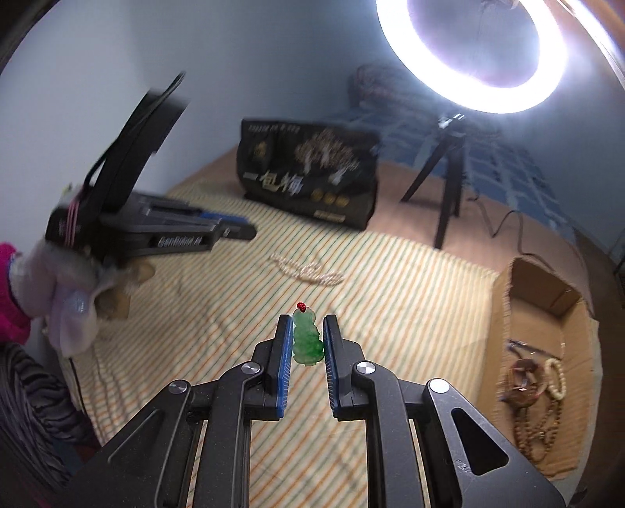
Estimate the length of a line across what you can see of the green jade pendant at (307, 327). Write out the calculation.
True span: about 3.3 cm
Edge pixels: (307, 306), (308, 366)
Span in the image = sqrt((308 - 307)^2 + (366 - 306)^2) = 60 px
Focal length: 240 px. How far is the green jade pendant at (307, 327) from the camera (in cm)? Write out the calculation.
Distance from the camera = focal length * true span / span in the image = 240 * 3.3 / 60 = 13.2 cm
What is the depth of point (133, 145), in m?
0.097
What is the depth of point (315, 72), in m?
0.717
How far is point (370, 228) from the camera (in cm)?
36.6
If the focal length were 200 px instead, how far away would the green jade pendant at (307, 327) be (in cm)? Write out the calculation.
Distance from the camera = focal length * true span / span in the image = 200 * 3.3 / 60 = 11.0 cm
